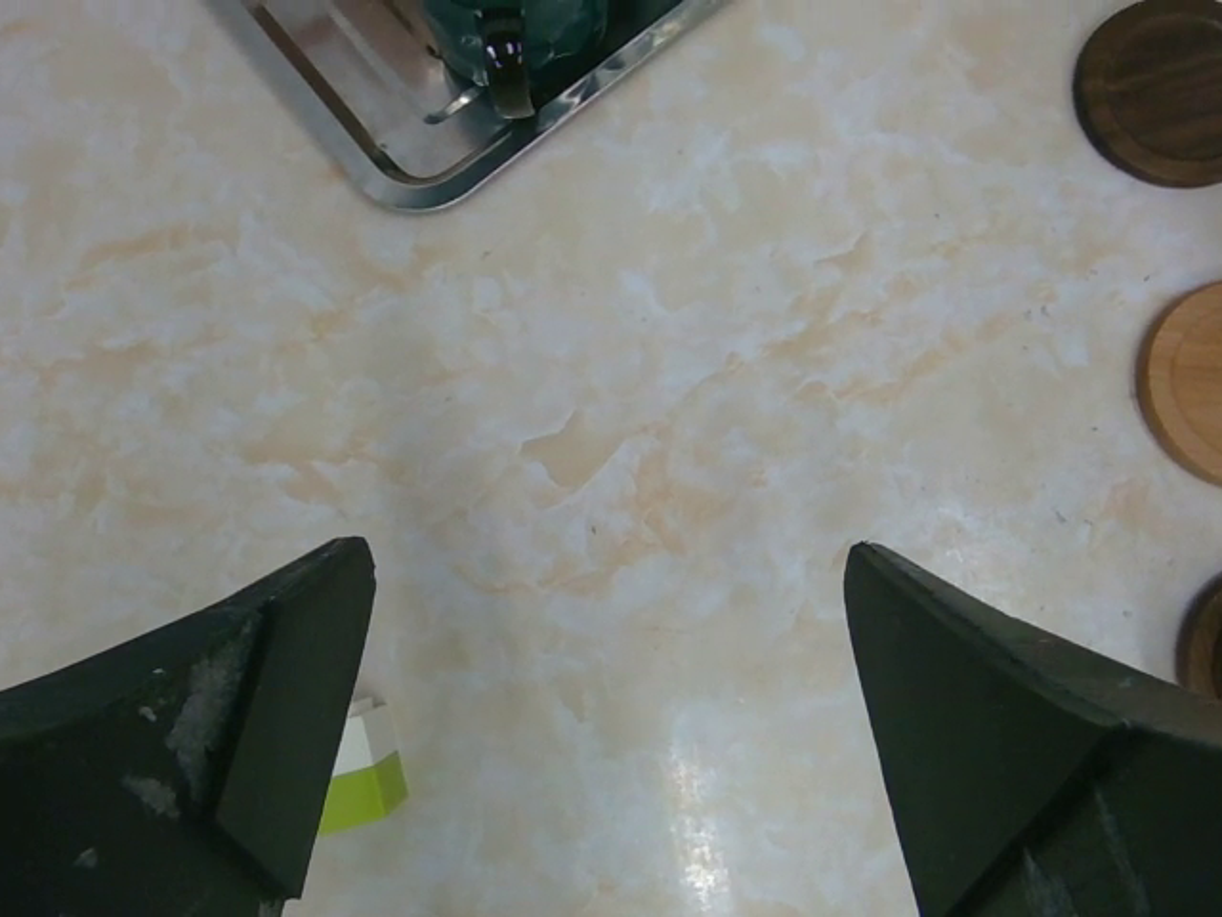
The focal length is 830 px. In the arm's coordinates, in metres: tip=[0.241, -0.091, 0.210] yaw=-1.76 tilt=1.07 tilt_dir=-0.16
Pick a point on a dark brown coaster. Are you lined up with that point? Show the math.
Dark brown coaster: at (1180, 86)
Where the gripper would land if it went straight down: (622, 601)
Gap right in the picture ≈ 0.248 m
Gap up in the picture ≈ 0.222 m
Picture right, in the arm's axes = (cos(yaw), sin(yaw)) = (cos(-1.76), sin(-1.76)) = (-0.188, -0.982)
Picture up, in the arm's axes = (-sin(yaw), cos(yaw)) = (0.982, -0.188)
Move = gap right × picture right + gap up × picture up = 0.248 × (-0.188, -0.982) + 0.222 × (0.982, -0.188) = (0.171, -0.285) m
New position = tip + move = (0.241, -0.091) + (0.171, -0.285) = (0.412, -0.376) m
Distance to move = √(0.171² + (-0.285)²) = 0.332 m
Lined up (within 0.02 m)? 0.332 ≥ 0.02, so no
